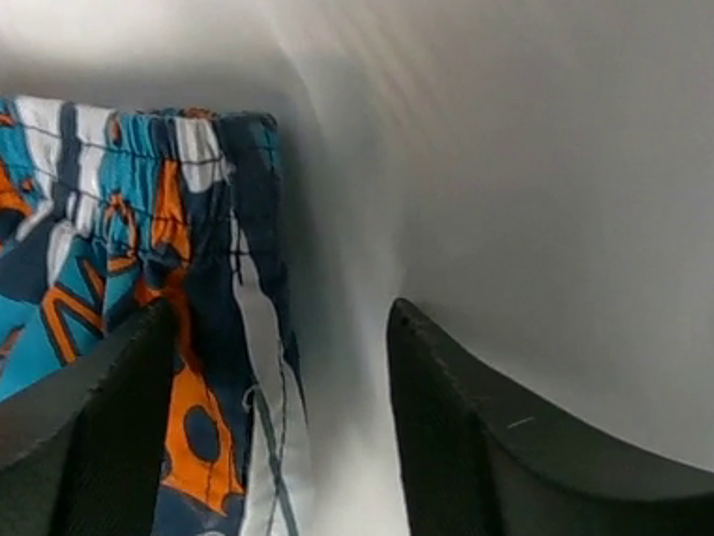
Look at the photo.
please estimate depth for the spot at (229, 312)

15.0 centimeters from the camera.

Which sits closer to the camera, the spot at (709, 148) or the spot at (237, 98), in this frame?

The spot at (709, 148) is the nearer one.

From where this photo was taken, how far away is the spot at (656, 12)?

Its depth is about 12.0 centimeters.

how far between the spot at (237, 98) and the spot at (619, 467)

About 13.1 centimeters.

Which is at less depth: the spot at (505, 156) or the spot at (619, 467)?

The spot at (619, 467) is closer.

What is the depth value of the spot at (388, 297)?

It's roughly 17.0 centimeters from the lens.

How far is the spot at (709, 148) to the spot at (656, 12)?

That's roughly 2.3 centimeters.

